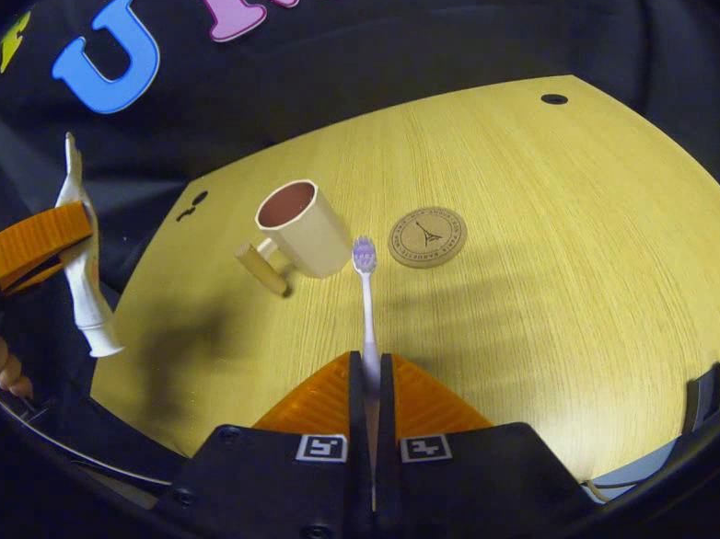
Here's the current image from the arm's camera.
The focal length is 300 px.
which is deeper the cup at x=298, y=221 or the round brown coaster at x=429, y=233 the round brown coaster
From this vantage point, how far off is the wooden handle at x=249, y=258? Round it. 30 cm
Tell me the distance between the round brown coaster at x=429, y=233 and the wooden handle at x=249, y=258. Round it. 21 cm
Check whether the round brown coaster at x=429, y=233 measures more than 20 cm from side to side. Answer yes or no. no
